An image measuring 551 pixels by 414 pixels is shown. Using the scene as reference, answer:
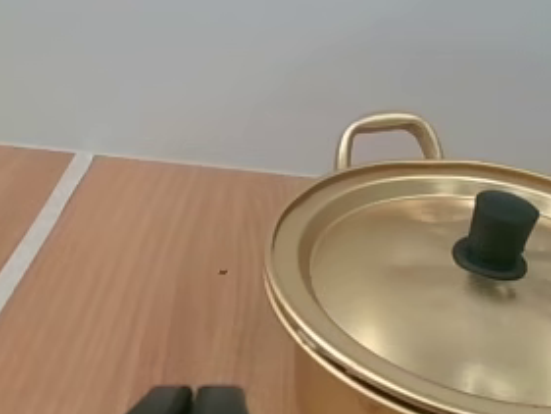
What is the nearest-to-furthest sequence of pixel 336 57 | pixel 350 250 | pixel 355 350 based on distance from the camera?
1. pixel 355 350
2. pixel 350 250
3. pixel 336 57

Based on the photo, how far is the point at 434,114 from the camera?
470mm

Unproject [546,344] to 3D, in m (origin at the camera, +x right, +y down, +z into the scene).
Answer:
(0.088, 0.045, 0.247)

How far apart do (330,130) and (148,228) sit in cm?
13.2

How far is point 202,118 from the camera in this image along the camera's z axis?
48.4 cm

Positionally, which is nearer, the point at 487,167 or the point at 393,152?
the point at 487,167

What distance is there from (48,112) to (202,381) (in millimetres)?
241

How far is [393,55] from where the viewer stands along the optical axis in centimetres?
45.3

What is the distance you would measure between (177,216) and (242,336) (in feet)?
0.37

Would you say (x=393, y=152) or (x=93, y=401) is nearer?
(x=93, y=401)

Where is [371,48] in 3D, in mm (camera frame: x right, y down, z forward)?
(57, -93, 452)

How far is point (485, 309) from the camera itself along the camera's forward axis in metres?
0.26

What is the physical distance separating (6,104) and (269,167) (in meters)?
0.17

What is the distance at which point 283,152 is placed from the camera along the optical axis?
49.1 centimetres

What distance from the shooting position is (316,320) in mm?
252

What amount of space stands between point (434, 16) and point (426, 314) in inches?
9.31

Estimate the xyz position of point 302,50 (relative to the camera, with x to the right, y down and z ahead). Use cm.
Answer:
(1.6, -9.3, 45.6)

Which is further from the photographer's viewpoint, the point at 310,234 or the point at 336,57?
the point at 336,57

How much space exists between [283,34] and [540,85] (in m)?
0.16

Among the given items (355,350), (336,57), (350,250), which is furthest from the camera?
(336,57)

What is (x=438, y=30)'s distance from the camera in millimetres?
443

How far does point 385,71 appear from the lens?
0.46m

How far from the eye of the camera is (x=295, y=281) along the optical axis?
270 millimetres
